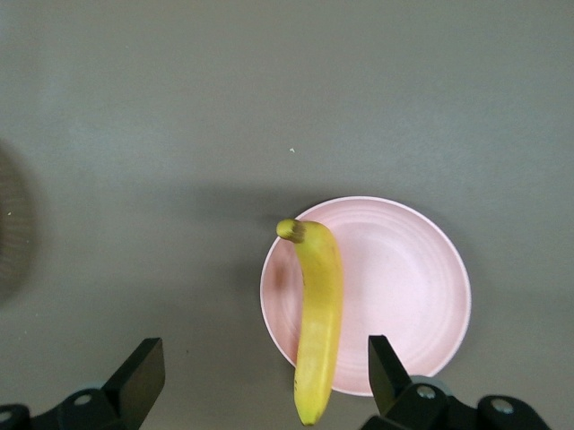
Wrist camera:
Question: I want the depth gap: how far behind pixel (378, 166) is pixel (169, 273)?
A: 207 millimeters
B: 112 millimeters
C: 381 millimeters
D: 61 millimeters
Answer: D

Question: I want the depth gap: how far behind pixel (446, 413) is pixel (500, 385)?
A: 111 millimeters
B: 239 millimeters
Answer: B

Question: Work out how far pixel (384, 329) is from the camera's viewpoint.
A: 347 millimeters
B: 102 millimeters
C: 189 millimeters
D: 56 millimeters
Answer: A

